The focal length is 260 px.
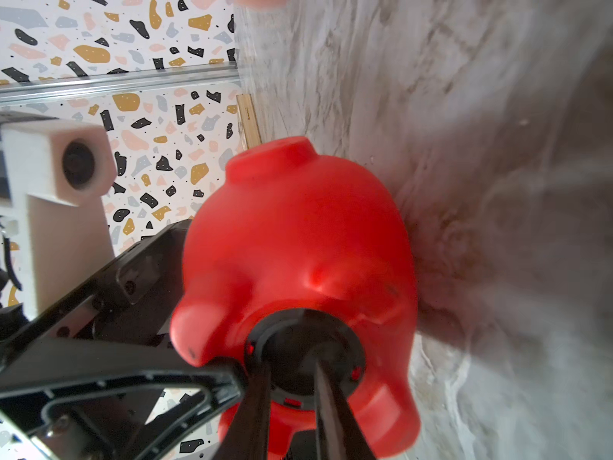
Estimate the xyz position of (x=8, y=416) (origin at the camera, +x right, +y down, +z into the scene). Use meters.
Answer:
(-0.095, 0.055, 0.077)

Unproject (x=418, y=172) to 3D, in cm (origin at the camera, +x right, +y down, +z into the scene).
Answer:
(4.7, -2.3, 11.1)

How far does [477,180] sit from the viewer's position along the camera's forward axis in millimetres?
87

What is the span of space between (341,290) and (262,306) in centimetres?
2.6

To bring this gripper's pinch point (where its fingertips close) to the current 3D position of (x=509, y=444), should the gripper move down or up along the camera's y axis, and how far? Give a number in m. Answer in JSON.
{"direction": "down", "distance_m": 0.020}

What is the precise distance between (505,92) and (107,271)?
0.182m

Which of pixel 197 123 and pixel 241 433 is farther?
pixel 197 123

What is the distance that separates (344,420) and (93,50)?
0.814 m

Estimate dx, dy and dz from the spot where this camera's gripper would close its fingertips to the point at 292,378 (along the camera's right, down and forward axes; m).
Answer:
(-0.001, 0.001, 0.001)

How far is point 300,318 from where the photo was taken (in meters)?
0.086

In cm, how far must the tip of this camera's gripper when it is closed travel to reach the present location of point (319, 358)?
1.2

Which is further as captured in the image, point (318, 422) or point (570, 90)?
point (318, 422)

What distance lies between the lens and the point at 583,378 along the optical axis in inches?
2.77

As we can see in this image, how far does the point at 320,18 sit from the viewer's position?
167 mm

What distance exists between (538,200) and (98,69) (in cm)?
86.6

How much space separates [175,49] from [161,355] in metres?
0.744

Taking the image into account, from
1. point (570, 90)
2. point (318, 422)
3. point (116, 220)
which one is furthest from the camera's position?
point (116, 220)

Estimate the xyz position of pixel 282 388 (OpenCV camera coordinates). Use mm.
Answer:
(-10, 56, 97)

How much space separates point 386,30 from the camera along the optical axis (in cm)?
11.3

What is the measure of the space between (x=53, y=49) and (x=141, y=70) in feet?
0.559

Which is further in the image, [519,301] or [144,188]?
[144,188]

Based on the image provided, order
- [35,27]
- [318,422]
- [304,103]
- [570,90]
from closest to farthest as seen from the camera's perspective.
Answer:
1. [570,90]
2. [318,422]
3. [304,103]
4. [35,27]

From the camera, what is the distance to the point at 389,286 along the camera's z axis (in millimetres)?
81

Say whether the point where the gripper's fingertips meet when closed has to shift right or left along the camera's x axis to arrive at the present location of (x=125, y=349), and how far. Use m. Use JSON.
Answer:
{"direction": "left", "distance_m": 0.061}

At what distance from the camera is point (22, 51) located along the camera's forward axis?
1.677 ft

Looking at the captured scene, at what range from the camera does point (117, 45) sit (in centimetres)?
56.0

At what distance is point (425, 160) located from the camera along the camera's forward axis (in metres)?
0.106
